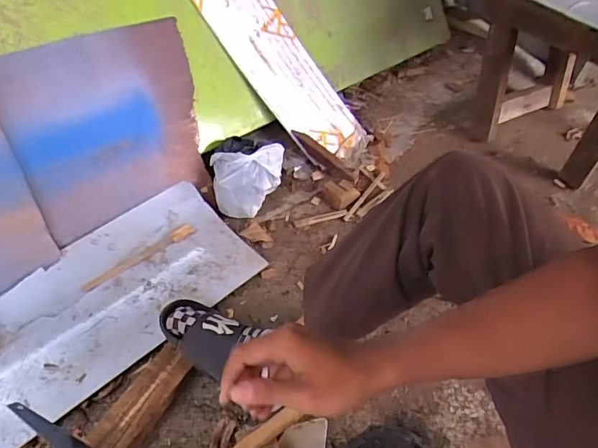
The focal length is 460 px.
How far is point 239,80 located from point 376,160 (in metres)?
0.445

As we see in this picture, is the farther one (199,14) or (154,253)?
(199,14)

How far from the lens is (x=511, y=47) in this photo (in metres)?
1.337

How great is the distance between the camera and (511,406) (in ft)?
1.550

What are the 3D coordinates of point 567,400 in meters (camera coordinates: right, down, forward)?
(0.267, 0.175, 0.455)

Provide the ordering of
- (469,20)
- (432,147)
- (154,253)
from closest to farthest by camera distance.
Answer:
(154,253), (432,147), (469,20)

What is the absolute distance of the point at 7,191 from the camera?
2.840 ft

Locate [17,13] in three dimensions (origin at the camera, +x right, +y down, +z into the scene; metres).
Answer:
(-0.537, -0.403, 0.875)

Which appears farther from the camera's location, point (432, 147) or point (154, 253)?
point (432, 147)

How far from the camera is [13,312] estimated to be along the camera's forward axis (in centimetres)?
86.4

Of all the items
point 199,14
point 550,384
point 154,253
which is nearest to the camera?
point 550,384

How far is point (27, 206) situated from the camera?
883 mm

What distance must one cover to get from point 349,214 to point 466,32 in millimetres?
1625

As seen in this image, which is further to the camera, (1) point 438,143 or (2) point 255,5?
(1) point 438,143

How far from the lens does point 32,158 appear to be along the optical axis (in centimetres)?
88.3

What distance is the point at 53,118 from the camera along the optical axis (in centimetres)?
90.7

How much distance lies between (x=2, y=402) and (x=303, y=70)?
1050 millimetres

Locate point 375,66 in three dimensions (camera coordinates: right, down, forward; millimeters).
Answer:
(272, -560, 1628)

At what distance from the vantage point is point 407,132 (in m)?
1.475

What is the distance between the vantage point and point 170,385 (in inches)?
30.98

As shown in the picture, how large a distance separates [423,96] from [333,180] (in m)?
0.707

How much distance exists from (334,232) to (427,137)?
1.861 feet

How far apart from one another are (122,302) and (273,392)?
62.5 cm
